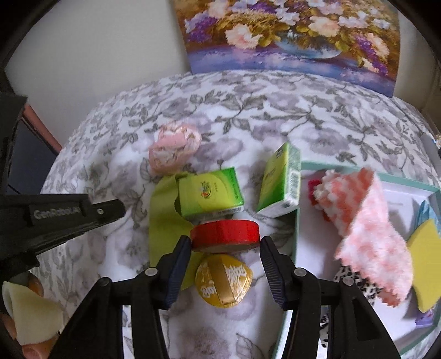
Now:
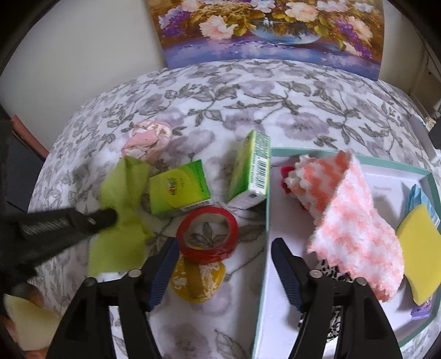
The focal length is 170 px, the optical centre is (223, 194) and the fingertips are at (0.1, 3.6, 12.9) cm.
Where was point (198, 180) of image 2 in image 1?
[232, 187]
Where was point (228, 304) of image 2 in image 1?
[252, 309]
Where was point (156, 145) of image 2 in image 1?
[185, 149]
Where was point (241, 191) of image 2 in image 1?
[275, 201]
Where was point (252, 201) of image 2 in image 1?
[283, 210]
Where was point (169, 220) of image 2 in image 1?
[197, 223]
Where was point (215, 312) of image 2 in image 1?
[239, 316]
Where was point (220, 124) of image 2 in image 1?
[248, 134]
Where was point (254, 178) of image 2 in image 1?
[289, 189]
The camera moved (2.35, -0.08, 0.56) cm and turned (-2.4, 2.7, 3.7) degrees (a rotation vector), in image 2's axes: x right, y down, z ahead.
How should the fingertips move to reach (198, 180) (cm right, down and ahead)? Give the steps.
Match in image 1: (232, 187)
Lens distortion: small
Corrected for the turn = (232, 187) rotated by (2.4, -2.7, -3.7) degrees = (223, 180)
Shift in x = 223 - 198 = 25 px
Pixels from centre = 223 - 223 = 0 px
Depth = (focal length · move right - pixels from centre · move ahead) / shift = (170 · 2.35 - 0 · 0.56) / 25 = (399.5 - 0) / 25 = 399.5 / 25 = 16.0 cm
Right of the camera = (x - centre x) · depth / focal length = (198 - 223) · 16.0 / 170 = -2.4 cm
Down from the camera = (y - centre y) · depth / focal length = (180 - 194) · 16.0 / 170 = -1.3 cm
Offset = (right, down, depth) - fingertips = (-2.4, -1.3, 16.0) - (0.1, 3.6, 12.9) = (-2.5, -4.9, 3.1) cm
Between the fingers? no
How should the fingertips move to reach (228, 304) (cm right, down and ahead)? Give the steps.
Match in image 1: (252, 309)
Lens distortion: too large to triangulate
Depth by eye ≈ 13.4 cm
Right of the camera ≈ 0.4 cm
Down from the camera ≈ 10.2 cm
Offset = (right, down, depth) - fingertips = (0.4, 10.2, 13.4) - (0.1, 3.6, 12.9) = (0.3, 6.6, 0.5) cm
Between the fingers? no
